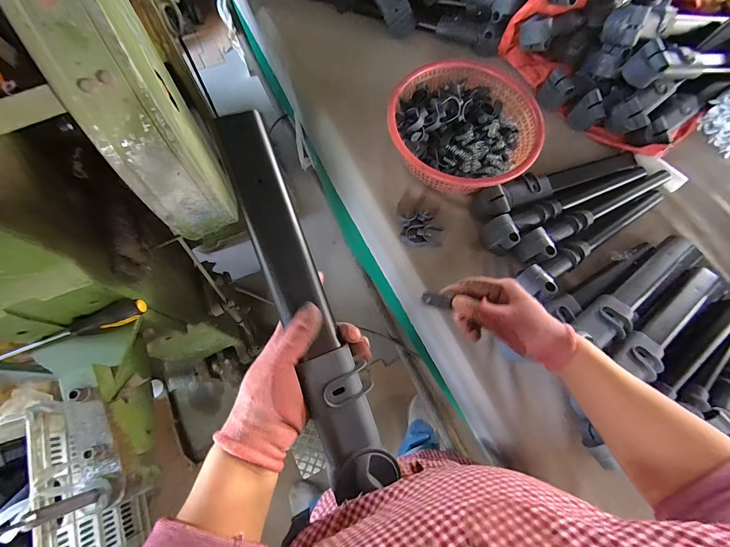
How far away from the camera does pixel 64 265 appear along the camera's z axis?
42.9cm

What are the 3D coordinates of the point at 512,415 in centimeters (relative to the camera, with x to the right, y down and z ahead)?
(24.9, 24.1, 57.3)

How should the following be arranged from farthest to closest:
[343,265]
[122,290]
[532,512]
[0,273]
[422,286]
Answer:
[343,265], [422,286], [122,290], [0,273], [532,512]

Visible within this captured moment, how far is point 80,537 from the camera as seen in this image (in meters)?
0.866

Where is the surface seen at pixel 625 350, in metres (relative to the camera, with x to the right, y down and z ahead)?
(0.411, 0.122, 0.534)

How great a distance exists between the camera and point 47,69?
11.92 inches

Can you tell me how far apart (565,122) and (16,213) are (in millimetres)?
1002

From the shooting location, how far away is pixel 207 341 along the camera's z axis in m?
0.953

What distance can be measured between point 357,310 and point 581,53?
1128 mm

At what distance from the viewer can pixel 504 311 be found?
376 mm

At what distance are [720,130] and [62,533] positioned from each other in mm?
1841

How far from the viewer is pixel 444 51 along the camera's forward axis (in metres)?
0.867

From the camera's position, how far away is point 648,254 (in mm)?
652

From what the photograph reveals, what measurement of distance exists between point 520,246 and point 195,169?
558 millimetres

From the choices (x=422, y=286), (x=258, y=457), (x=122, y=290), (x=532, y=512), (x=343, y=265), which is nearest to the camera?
(x=532, y=512)

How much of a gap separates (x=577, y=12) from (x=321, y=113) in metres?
0.633

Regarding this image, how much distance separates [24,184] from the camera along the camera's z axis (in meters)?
0.409

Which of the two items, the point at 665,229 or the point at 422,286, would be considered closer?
the point at 422,286

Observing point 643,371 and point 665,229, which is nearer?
point 643,371

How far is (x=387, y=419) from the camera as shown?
1267 millimetres

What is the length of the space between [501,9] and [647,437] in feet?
2.948

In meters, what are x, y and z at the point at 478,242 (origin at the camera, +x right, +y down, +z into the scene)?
(0.231, -0.062, 0.686)

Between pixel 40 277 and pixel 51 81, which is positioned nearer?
pixel 51 81
